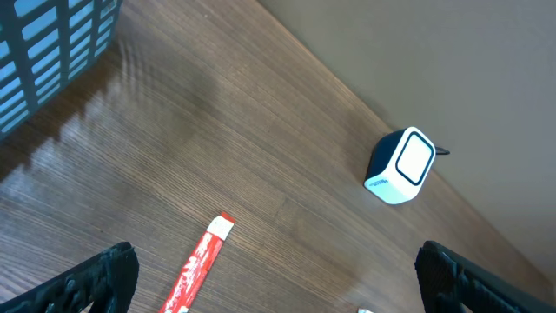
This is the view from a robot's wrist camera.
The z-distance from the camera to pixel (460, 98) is 50.4 centimeters.
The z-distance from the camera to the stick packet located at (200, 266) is 33.5 centimeters.
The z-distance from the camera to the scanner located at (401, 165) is 48.9 centimeters.
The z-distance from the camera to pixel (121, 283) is 8.6 centimeters.
